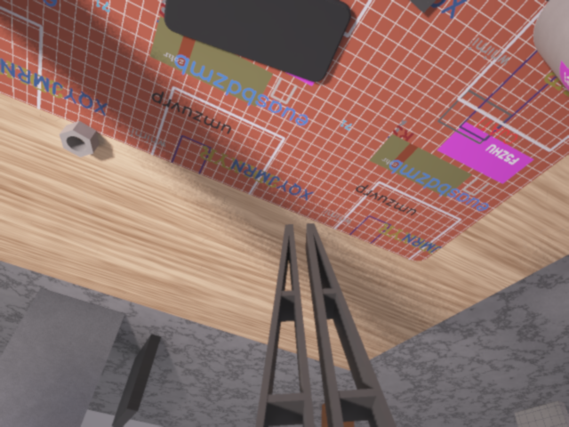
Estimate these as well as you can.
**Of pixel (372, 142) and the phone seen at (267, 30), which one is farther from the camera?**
Pixel (372, 142)

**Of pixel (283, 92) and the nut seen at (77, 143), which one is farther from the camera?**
The nut seen at (77, 143)

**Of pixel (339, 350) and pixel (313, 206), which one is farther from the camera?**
Pixel (339, 350)

